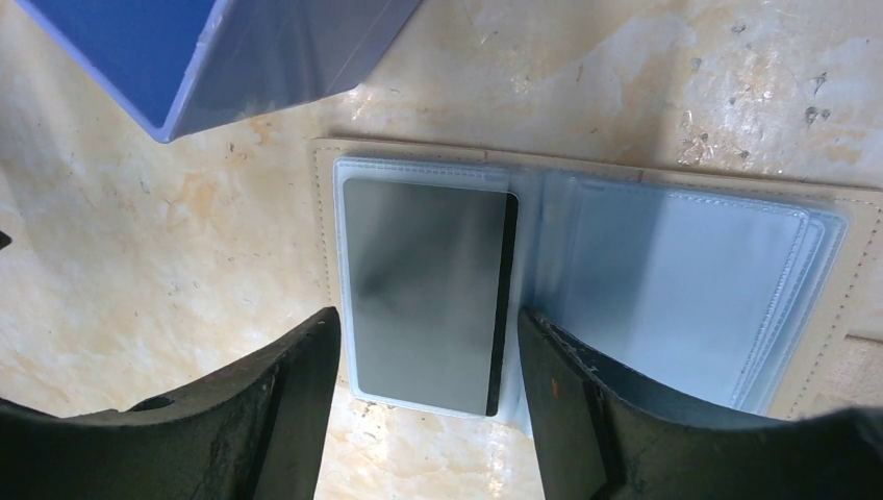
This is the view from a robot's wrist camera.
Operator: Determine whether the beige card holder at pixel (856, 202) is within 20 centimetres of the end-effector fingertips. Return a boolean.
Robot: True
